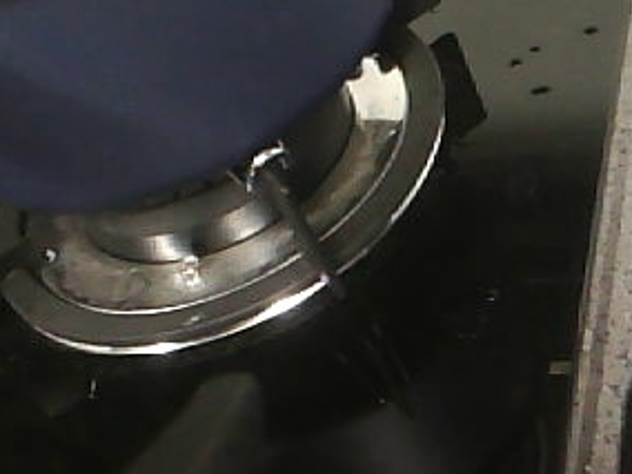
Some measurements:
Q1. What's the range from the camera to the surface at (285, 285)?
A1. 36.2 centimetres

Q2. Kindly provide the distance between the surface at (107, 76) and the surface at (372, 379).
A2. 11.8 centimetres

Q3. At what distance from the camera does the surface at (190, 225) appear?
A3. 37.3 centimetres

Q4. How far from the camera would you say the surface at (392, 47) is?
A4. 42.8 centimetres

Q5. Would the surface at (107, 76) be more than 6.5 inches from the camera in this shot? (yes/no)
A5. yes

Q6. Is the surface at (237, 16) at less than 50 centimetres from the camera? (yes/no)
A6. yes

